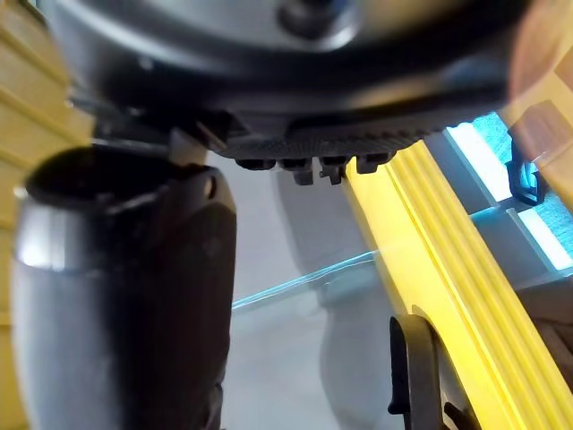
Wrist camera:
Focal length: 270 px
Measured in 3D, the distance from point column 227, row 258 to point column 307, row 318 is 62 centimeters.
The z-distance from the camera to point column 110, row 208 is 4 centimeters.
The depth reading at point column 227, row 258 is 7 centimeters.
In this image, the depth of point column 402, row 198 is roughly 26 centimeters.
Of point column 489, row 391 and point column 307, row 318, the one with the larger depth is point column 307, row 318.
